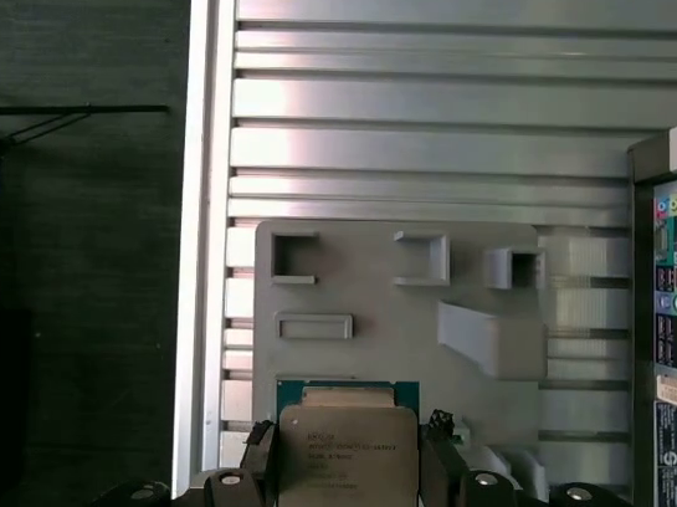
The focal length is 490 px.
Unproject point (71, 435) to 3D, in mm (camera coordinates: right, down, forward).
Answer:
(-658, 449, 1182)

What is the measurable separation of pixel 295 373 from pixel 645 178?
29.5cm

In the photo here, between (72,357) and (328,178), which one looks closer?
(328,178)

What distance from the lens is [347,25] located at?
393mm

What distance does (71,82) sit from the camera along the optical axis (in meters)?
1.224

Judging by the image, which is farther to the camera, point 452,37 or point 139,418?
point 139,418

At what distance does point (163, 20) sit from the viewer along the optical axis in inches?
48.26

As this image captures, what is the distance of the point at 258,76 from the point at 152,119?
3.091 feet

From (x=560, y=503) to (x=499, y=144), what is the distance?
325 millimetres

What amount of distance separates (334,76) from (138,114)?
0.993m

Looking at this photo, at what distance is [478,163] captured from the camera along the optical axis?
39.0 cm

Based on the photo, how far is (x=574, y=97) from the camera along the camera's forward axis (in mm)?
393

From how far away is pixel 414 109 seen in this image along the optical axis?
1.281 feet

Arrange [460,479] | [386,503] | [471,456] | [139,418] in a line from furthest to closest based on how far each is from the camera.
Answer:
1. [139,418]
2. [471,456]
3. [386,503]
4. [460,479]

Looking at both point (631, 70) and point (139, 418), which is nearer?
point (631, 70)

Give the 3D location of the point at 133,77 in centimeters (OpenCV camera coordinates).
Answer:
(-52.2, -44.9, 122.3)

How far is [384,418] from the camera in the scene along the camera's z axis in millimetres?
153

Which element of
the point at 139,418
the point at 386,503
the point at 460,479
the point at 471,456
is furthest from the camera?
the point at 139,418

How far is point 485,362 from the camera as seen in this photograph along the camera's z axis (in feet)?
0.812

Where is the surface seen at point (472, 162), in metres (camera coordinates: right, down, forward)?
(0.105, -0.072, 0.390)

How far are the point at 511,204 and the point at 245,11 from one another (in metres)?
0.262

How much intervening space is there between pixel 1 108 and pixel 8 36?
42.3 centimetres

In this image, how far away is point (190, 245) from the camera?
0.381m
